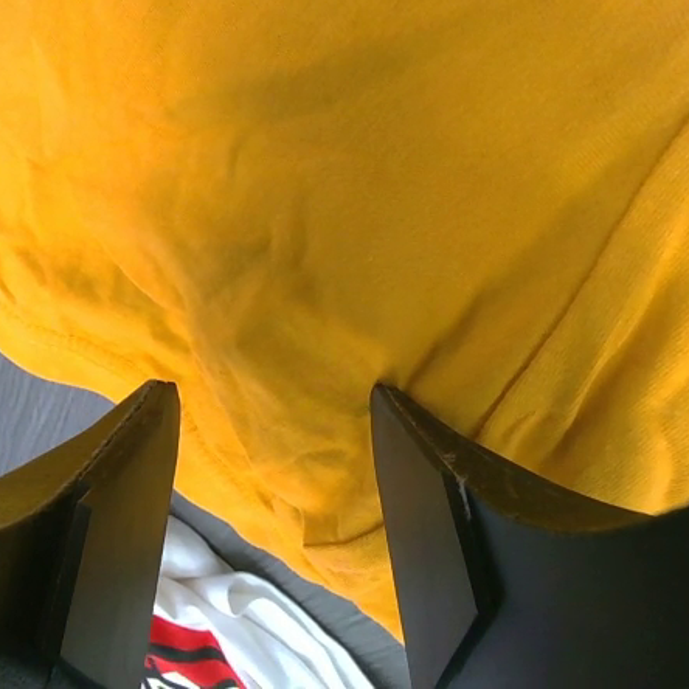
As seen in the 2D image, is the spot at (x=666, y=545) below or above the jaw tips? below
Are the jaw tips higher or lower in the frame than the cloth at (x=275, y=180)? lower
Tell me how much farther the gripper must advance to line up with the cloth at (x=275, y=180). 0.8 inches
